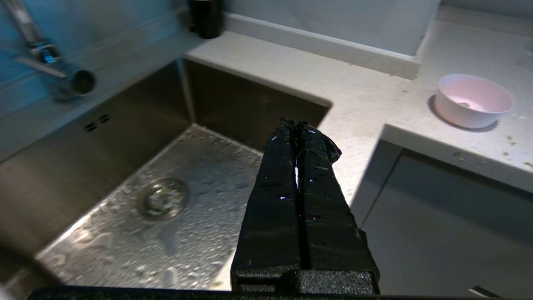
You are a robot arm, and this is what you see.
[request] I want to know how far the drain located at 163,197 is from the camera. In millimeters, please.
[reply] That's 618 millimeters.
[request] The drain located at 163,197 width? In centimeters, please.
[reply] I'd put it at 11.0 centimeters.
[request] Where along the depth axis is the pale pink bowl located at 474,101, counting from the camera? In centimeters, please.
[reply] About 52.5 centimeters.
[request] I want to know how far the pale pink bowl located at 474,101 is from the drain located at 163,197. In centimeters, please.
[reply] About 67.7 centimeters, straight-line.
